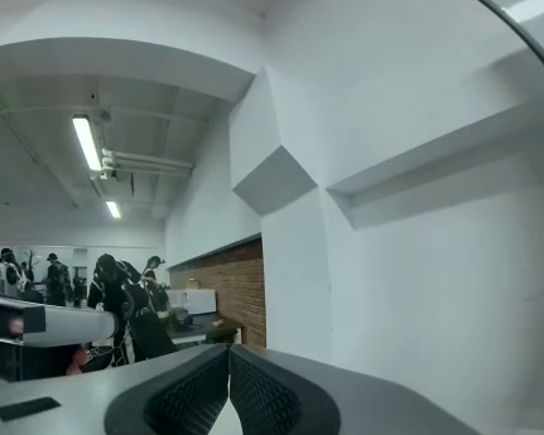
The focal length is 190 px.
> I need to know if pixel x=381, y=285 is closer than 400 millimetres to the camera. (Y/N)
N
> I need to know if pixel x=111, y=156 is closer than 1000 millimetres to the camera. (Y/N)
N
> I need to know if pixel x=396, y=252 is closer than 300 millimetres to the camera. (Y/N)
N
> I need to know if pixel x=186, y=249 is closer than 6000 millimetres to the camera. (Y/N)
Y
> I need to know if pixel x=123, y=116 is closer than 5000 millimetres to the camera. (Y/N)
Y
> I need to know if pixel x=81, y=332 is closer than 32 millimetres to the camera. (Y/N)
N
